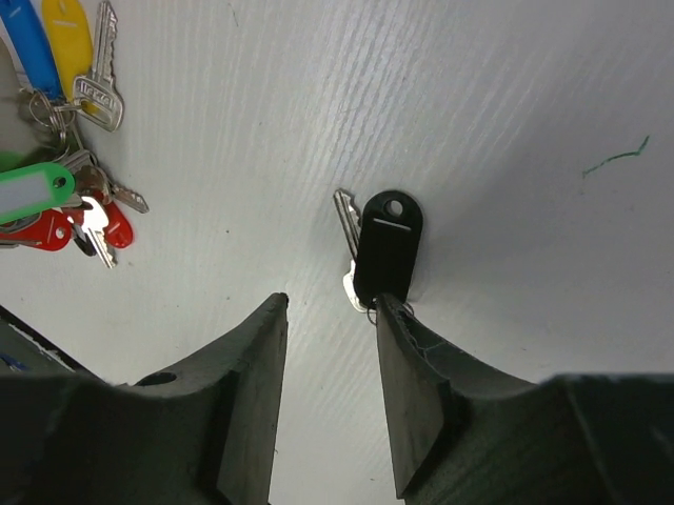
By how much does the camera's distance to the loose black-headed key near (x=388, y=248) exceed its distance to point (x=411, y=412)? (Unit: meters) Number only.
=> 0.067
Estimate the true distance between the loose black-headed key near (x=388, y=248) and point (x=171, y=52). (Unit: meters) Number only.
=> 0.112
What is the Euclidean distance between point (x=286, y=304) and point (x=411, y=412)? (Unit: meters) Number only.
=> 0.072
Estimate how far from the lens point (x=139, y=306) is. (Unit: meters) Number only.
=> 0.252
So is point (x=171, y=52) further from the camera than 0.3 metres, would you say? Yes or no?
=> No.
